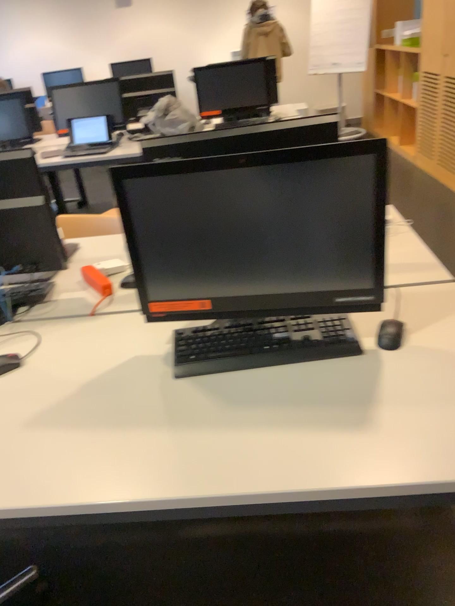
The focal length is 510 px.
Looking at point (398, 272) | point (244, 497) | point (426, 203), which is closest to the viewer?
point (244, 497)

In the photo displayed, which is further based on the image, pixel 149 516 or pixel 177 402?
pixel 149 516

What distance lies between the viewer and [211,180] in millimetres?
1099

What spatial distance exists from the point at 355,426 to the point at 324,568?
0.75m

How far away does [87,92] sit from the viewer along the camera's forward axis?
4027mm

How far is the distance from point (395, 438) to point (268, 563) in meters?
0.81

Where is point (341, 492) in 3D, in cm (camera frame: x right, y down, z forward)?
(19, 33, 86)

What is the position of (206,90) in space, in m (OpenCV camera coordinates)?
(-0.16, -1.64, 4.02)

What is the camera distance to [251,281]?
120 centimetres

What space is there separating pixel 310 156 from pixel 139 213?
15.4 inches

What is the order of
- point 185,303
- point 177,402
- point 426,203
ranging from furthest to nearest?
point 426,203 > point 185,303 > point 177,402

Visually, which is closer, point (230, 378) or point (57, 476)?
point (57, 476)

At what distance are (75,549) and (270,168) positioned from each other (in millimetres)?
1363

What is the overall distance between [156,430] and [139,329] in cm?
42

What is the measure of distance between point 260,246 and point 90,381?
1.70ft

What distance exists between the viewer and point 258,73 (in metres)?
3.89

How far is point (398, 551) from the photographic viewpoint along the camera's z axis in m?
1.52

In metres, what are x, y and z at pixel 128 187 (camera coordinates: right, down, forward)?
(-0.21, -0.24, 1.10)

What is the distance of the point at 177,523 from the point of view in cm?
165

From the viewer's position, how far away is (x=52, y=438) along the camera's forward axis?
1.06 meters

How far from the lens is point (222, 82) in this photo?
13.0 feet

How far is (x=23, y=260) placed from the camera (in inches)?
62.2

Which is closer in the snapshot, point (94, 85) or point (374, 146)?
point (374, 146)
